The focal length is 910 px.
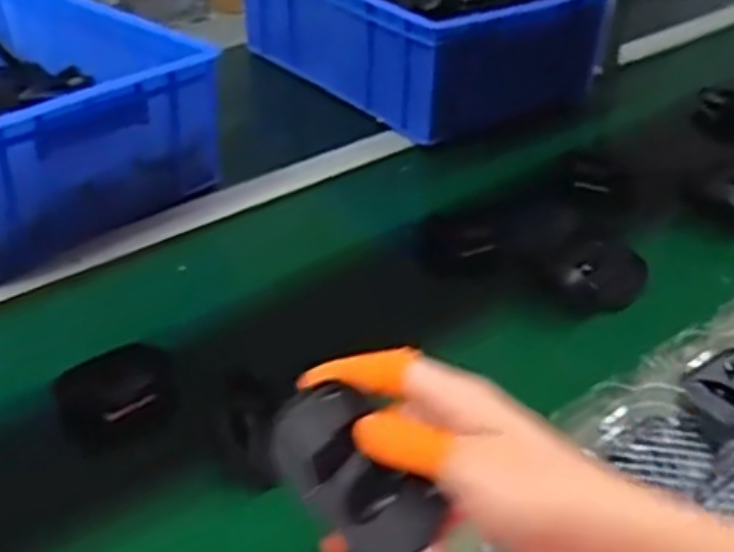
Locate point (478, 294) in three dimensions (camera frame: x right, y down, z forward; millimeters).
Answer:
(105, 17, 862)

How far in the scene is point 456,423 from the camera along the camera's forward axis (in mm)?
416

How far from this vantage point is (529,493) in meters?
0.385

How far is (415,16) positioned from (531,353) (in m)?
0.388

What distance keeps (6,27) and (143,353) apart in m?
0.579

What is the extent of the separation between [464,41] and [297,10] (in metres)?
0.258

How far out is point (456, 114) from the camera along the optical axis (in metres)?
1.022

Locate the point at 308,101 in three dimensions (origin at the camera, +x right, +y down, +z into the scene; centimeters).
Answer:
(-7.7, -23.1, 120.0)

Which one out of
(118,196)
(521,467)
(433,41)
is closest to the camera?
(521,467)

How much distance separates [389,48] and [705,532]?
2.449 ft

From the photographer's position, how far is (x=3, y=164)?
2.427ft

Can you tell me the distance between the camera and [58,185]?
0.796m

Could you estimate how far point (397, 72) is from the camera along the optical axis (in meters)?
1.016

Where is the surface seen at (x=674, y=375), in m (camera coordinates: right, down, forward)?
(0.219, 0.071, 0.657)

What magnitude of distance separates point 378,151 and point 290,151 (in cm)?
15.8

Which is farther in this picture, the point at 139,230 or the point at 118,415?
the point at 139,230

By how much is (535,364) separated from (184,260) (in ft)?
1.129

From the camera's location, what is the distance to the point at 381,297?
0.882 meters

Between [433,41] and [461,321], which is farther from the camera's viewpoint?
[433,41]

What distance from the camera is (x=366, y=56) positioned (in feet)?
3.449

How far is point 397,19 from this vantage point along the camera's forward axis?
99.9cm

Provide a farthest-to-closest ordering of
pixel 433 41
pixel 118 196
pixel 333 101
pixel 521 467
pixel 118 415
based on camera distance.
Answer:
pixel 333 101, pixel 433 41, pixel 118 196, pixel 118 415, pixel 521 467

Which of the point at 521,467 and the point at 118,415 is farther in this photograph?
the point at 118,415
